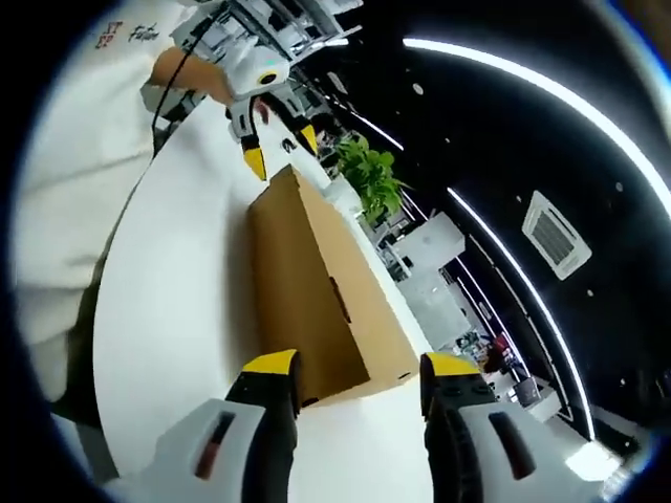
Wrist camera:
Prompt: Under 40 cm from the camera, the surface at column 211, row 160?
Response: yes

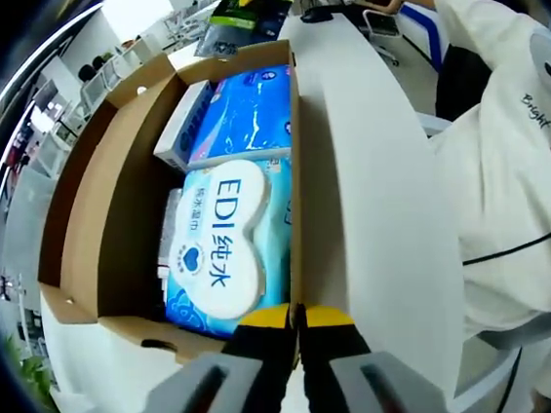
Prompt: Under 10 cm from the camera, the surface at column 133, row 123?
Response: no

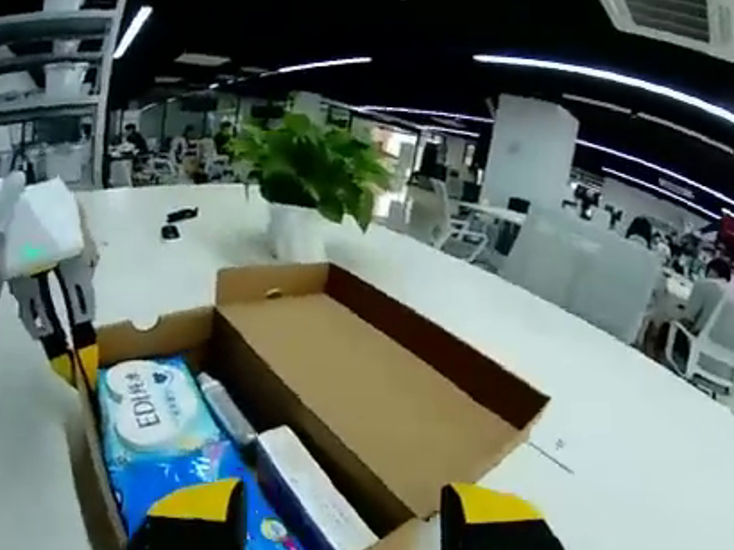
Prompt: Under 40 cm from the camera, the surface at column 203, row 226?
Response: no

